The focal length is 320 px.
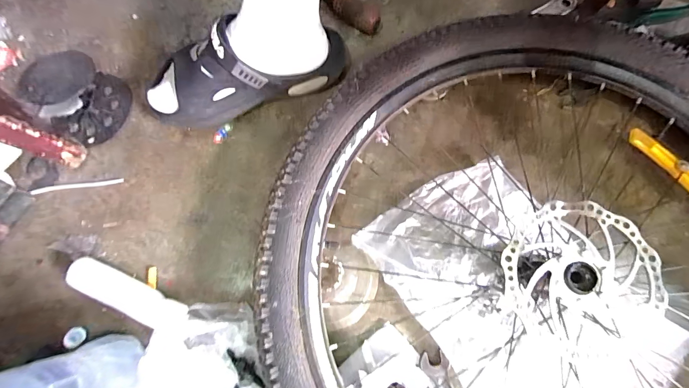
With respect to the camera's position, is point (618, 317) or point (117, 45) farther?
point (117, 45)

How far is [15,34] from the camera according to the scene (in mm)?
509

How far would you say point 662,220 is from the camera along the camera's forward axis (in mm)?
414

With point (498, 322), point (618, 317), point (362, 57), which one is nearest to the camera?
point (618, 317)

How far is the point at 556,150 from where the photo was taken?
1.451 feet

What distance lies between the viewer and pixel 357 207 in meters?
0.44

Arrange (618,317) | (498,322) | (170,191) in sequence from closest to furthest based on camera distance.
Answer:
(618,317)
(498,322)
(170,191)

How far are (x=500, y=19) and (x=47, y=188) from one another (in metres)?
0.64

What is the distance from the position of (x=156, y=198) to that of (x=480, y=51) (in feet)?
1.55

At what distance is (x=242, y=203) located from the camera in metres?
0.44

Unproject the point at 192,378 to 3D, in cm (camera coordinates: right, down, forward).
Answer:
(-17.3, 21.0, 36.7)

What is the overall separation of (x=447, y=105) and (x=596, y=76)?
0.598 ft

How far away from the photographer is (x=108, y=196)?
1.445 feet

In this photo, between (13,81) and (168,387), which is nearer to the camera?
(168,387)

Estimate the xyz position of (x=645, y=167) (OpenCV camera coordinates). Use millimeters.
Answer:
(399, -35, 427)

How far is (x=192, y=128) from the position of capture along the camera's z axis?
1.518ft

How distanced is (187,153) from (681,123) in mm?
645

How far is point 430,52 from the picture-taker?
403 millimetres

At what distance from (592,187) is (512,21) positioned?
24.2 centimetres

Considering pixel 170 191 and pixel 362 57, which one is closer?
pixel 170 191

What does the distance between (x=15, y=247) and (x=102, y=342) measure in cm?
19.4

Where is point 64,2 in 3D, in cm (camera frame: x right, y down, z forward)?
(-46.2, -31.6, 53.1)

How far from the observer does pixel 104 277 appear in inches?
15.71
